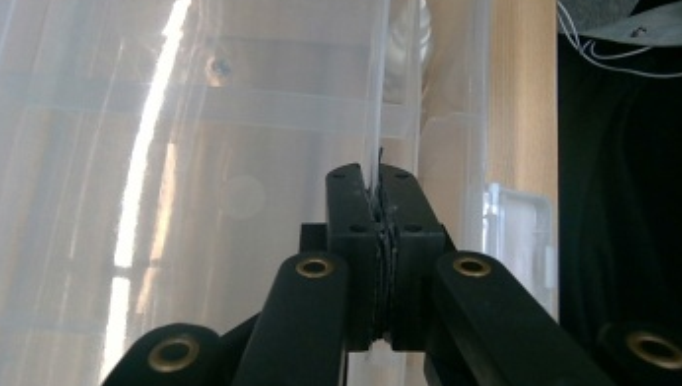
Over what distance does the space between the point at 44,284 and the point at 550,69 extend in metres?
0.33

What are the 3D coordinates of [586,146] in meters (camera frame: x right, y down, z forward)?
(0.173, -0.033, 0.304)

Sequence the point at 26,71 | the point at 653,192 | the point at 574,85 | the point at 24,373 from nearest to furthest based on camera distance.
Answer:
the point at 24,373
the point at 26,71
the point at 653,192
the point at 574,85

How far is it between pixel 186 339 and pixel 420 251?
0.05 metres

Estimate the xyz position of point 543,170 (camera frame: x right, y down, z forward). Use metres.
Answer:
(0.133, -0.015, 0.284)

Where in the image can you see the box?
[381, 89]

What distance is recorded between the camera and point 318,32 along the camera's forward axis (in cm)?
22.2

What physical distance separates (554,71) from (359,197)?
0.845 feet

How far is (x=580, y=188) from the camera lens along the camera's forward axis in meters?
0.29

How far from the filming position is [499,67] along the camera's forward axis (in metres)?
0.30

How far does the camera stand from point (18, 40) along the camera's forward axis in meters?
0.22

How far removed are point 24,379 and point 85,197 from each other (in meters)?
0.09

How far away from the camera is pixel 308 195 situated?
0.654ft

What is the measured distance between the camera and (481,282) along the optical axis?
7.2 cm

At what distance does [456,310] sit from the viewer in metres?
0.07

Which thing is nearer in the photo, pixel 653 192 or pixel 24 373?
pixel 24 373

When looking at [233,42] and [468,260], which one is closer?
[468,260]

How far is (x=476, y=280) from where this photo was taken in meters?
0.07
